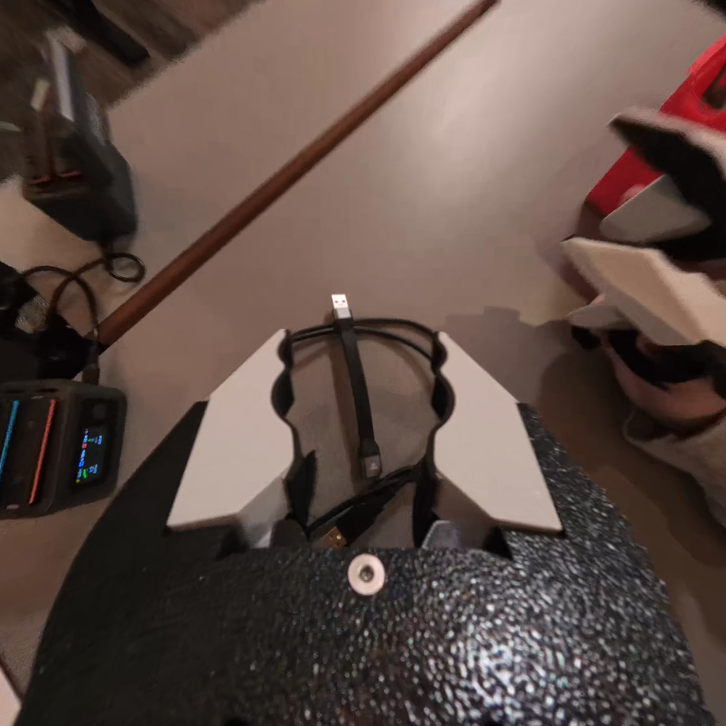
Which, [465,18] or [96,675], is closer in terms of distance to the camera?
[96,675]

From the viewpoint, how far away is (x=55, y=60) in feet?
0.591

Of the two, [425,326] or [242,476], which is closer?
[242,476]

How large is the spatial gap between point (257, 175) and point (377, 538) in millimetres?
315

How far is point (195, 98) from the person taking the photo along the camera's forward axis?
28.7cm

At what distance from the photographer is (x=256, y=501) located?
6.4 cm

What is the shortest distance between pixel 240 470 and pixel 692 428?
0.270 meters

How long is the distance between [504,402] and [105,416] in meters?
0.240

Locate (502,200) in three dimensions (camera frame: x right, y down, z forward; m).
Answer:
(0.128, -0.148, 0.279)

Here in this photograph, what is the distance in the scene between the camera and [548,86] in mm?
309

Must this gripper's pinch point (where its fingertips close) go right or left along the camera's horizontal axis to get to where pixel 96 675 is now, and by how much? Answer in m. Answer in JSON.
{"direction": "left", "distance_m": 0.036}

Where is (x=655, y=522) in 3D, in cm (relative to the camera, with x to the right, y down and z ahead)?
(21.5, 11.7, 22.4)

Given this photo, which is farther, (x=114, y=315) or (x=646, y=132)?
(x=114, y=315)

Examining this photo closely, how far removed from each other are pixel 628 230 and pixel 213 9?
6.293 feet

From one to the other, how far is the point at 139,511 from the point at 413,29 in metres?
0.466

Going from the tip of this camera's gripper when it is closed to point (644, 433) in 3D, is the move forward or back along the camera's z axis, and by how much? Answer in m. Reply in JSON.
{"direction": "forward", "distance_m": 0.082}

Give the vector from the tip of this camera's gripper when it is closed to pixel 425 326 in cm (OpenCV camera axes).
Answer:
(5.1, -1.5, 9.8)

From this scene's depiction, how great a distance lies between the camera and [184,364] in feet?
0.769

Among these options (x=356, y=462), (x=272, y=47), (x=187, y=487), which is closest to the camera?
(x=187, y=487)

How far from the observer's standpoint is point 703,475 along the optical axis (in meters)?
0.205

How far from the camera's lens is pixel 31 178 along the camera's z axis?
20.3 cm

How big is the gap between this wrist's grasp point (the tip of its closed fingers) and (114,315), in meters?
0.215

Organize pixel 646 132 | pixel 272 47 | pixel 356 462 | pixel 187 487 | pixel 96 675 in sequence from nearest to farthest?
pixel 96 675 < pixel 187 487 < pixel 646 132 < pixel 356 462 < pixel 272 47

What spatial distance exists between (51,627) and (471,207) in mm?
327

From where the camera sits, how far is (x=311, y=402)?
9.16 inches

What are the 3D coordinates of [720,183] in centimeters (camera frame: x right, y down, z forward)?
(14.4, -7.2, 12.3)

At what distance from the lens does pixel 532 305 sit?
0.847ft
